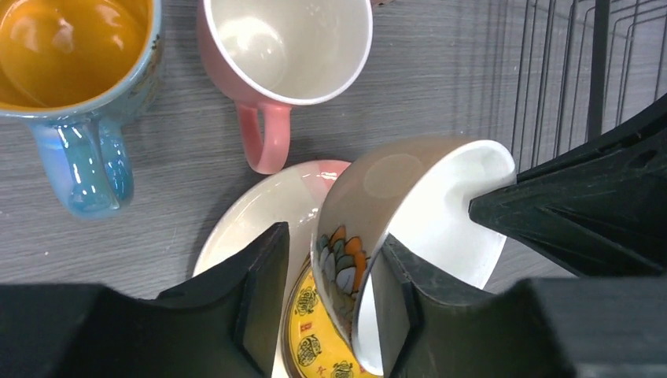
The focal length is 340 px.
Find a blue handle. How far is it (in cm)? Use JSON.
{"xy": [82, 147], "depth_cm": 12.5}
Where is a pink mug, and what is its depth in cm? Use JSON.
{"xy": [285, 47], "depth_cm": 24.9}
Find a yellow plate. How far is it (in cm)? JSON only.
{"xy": [320, 357], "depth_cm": 27.1}
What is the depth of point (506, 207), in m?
0.17
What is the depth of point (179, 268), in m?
0.24
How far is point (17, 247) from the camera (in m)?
0.20
